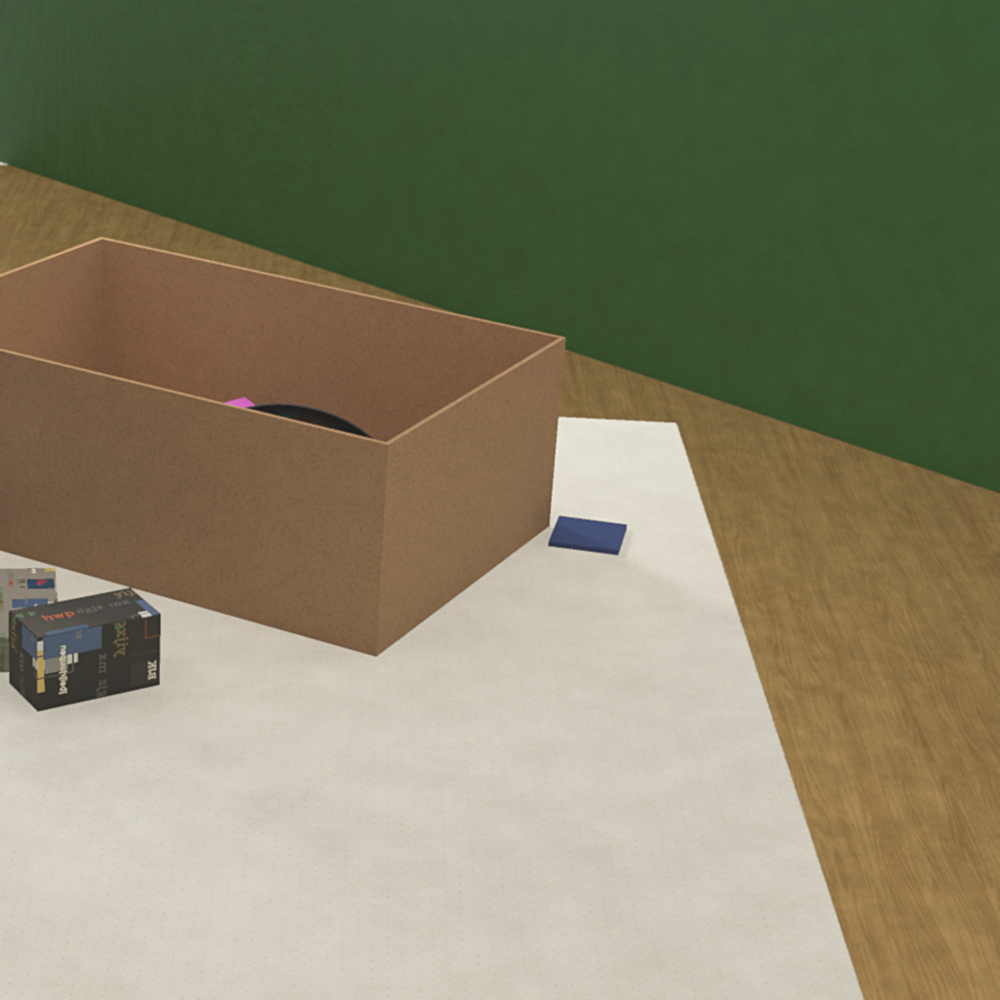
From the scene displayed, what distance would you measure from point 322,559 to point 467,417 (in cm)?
21.1

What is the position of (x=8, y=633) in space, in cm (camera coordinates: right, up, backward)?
(-45.7, -12.4, -221.1)

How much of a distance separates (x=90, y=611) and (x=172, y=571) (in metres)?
0.21

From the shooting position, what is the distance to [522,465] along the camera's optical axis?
8.292 ft

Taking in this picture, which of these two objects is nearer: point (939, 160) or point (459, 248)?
point (939, 160)

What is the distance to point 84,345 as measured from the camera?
9.177 ft

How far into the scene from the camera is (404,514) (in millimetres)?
2286

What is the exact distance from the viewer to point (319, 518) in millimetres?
2279

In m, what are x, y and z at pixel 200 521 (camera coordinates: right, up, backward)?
(-0.295, -0.021, -2.344)

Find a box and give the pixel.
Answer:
[84, 648]

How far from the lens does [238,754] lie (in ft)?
6.89

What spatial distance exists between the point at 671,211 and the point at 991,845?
2207mm

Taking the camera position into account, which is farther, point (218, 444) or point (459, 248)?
point (459, 248)

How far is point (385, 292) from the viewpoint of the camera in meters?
6.15

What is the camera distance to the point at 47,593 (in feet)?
7.54

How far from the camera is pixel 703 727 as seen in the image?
87.05 inches

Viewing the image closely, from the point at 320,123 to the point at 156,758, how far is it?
4.27m

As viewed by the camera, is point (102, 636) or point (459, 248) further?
point (459, 248)
